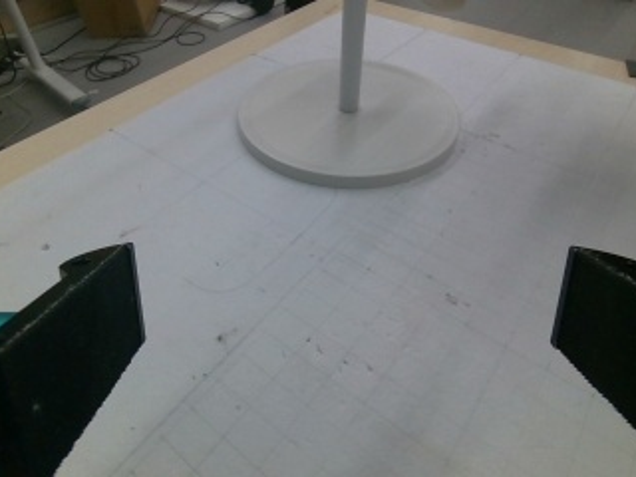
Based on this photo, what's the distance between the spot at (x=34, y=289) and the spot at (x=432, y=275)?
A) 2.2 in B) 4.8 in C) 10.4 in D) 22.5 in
C
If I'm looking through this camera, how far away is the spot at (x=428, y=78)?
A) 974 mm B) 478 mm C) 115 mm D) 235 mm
B
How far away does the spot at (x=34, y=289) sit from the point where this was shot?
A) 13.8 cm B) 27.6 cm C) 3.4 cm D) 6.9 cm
B
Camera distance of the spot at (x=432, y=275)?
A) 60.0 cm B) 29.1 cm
B
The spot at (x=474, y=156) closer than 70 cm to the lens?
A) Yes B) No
A
